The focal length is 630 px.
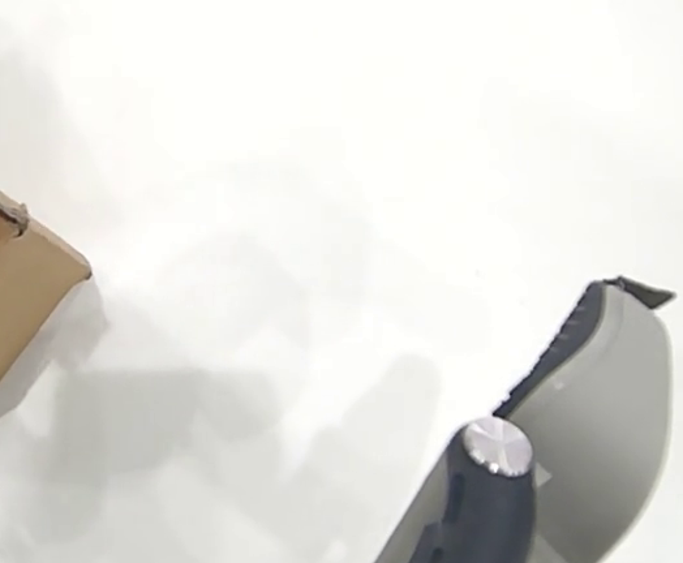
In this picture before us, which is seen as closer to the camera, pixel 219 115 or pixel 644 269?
pixel 219 115

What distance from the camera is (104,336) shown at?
7.25 inches

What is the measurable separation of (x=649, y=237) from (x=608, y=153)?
0.098ft

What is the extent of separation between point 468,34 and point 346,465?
0.476 feet

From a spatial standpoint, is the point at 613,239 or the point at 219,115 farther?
the point at 613,239

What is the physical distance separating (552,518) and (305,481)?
121mm

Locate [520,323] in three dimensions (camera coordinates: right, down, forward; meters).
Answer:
(0.052, 0.013, 0.212)

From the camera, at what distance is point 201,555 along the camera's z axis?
0.605 ft

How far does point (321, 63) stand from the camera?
0.207 m

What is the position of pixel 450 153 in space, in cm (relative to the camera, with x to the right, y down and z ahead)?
(3.2, -4.1, 21.3)

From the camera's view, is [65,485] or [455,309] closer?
[65,485]

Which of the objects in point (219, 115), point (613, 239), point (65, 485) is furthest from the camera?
point (613, 239)

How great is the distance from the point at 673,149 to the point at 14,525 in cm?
24.2

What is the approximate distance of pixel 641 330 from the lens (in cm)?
9.0

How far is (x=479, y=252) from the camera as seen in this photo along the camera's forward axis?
21.1cm

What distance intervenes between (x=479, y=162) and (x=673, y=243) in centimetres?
6.7

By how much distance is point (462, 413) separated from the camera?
0.674 feet

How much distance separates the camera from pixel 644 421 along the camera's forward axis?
0.086 meters

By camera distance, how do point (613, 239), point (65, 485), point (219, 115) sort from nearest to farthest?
point (65, 485), point (219, 115), point (613, 239)

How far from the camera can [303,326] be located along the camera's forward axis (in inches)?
7.78

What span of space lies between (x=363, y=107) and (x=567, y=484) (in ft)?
0.498

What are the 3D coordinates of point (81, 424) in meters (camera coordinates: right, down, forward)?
(-0.081, 0.045, 0.180)

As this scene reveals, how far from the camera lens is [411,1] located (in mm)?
216
